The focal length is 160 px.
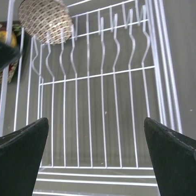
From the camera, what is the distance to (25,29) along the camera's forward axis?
36.6cm

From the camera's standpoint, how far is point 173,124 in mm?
303

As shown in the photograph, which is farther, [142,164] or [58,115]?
[58,115]

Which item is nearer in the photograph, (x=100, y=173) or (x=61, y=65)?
(x=100, y=173)

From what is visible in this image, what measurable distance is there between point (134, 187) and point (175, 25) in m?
0.34

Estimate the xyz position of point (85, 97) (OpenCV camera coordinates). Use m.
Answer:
(-0.029, -0.002, 0.373)

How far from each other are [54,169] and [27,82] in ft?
0.80

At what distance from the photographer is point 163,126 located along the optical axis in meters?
0.12

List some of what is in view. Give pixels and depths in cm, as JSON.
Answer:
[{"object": "bowl", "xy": [45, 20], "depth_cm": 37.7}]

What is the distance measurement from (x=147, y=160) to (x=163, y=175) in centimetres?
21.6

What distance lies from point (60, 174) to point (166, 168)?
31.4 centimetres

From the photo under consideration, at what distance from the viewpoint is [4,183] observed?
0.261ft

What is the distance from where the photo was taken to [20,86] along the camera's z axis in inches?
17.75

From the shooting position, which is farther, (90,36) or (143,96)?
(90,36)

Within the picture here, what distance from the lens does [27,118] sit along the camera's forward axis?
41.7cm

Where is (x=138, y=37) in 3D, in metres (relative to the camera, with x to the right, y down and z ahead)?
(0.093, -0.138, 0.361)

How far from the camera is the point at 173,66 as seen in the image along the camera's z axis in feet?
1.07

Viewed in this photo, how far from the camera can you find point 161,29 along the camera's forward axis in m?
0.35
